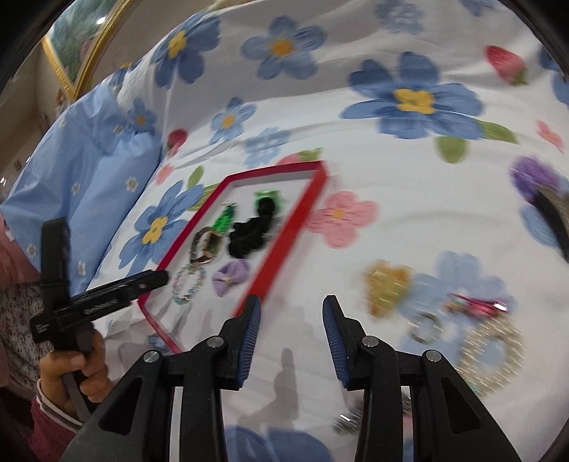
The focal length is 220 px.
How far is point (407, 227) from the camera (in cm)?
19.3
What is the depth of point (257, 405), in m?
0.145
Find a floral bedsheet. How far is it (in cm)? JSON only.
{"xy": [431, 108], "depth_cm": 27.8}
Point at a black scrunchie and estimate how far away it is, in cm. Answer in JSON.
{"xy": [245, 239], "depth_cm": 26.1}
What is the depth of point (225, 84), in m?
0.420
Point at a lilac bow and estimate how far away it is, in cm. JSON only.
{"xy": [234, 273], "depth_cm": 24.1}
